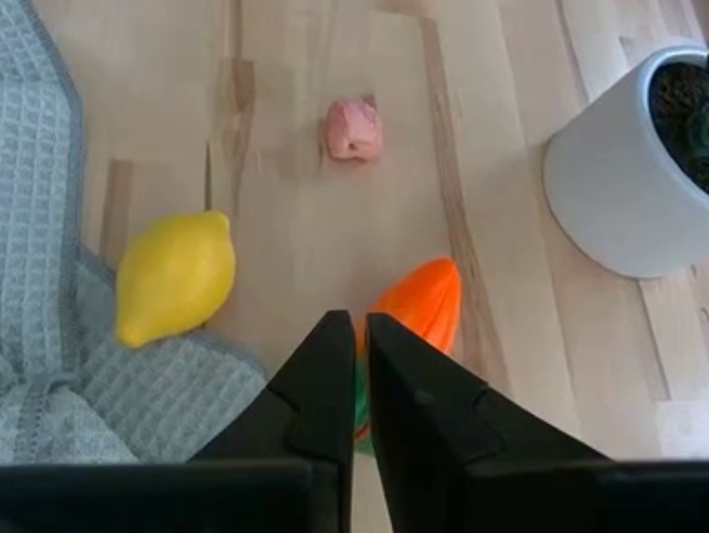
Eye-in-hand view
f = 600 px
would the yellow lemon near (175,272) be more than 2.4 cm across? yes
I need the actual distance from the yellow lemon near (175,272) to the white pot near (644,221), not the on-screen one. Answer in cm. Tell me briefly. About 21.4 cm.
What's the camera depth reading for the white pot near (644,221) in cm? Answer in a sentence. That's 27.7 cm.
